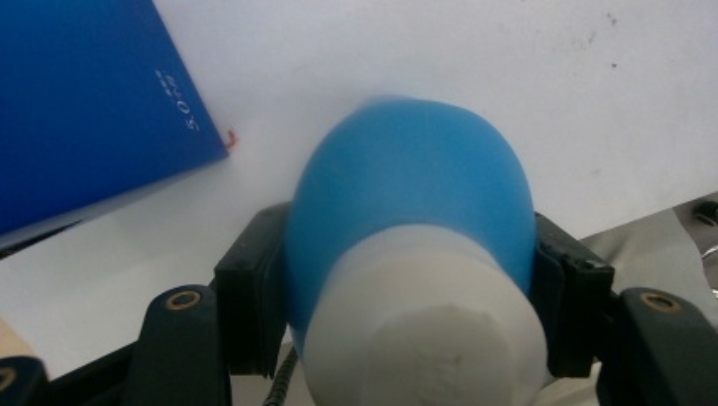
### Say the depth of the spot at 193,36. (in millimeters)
Maybe 215 mm.

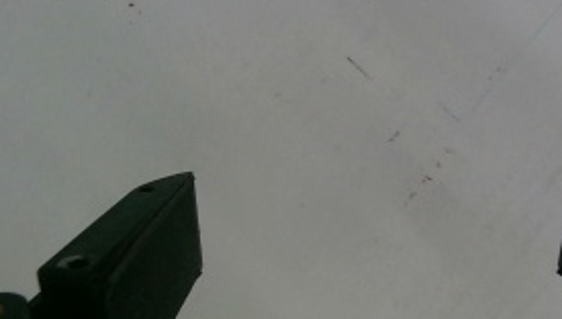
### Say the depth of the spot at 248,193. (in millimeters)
Maybe 233 mm.

